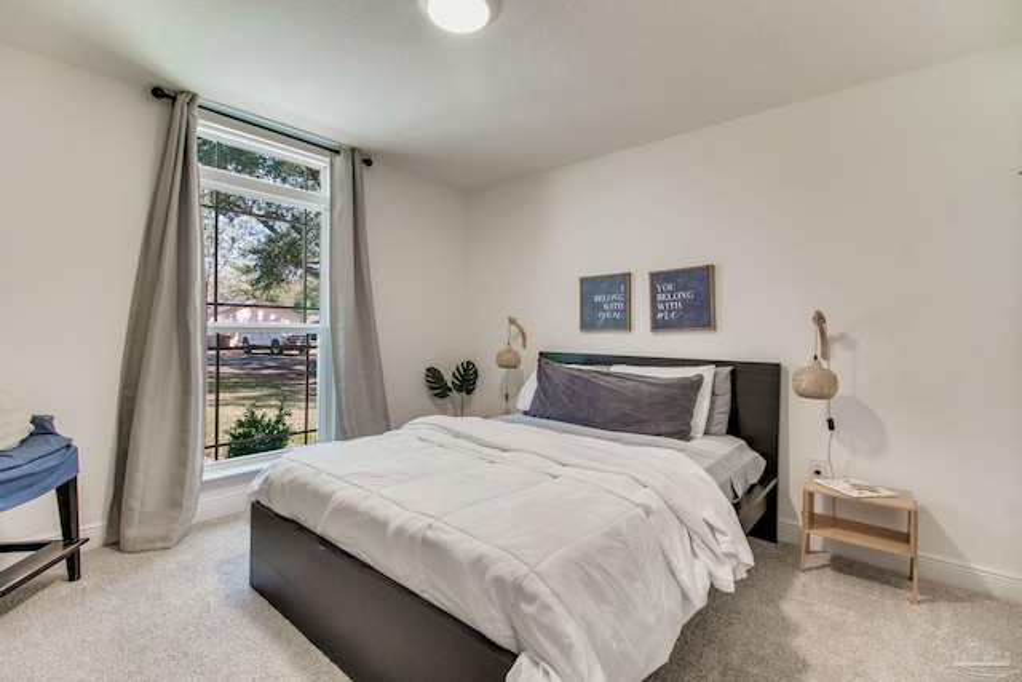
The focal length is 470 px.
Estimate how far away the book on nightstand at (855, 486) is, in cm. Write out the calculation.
Endpoints: (814, 479), (888, 497)
Physical size: about 36.7 cm
Size in pixels = sqrt((888 - 814)^2 + (497 - 479)^2) = 76 px
Depth = focal length * physical size / size in pixels = 470 * 36.7 / 76 = 227.0 cm
